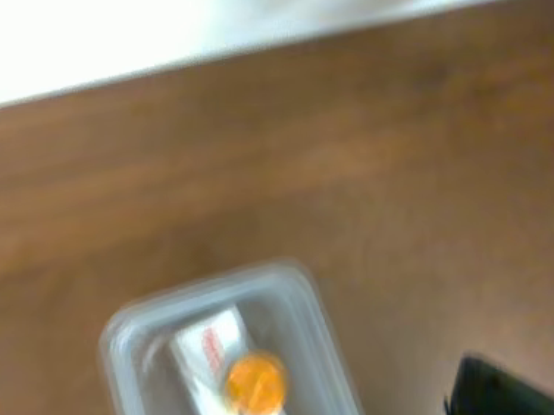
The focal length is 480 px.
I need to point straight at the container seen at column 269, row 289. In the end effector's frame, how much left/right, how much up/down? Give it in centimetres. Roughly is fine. 3 cm to the right, 11 cm down.
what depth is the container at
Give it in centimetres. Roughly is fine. About 31 cm.
